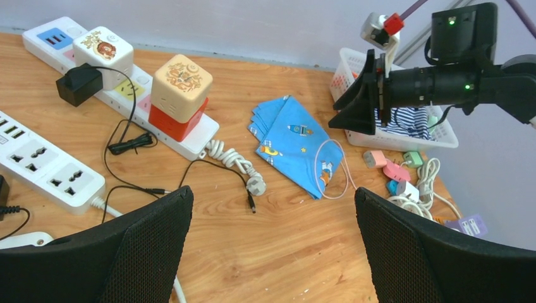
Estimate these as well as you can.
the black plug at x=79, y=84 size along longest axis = 6.1 cm.
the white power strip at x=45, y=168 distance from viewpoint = 31.9 cm.
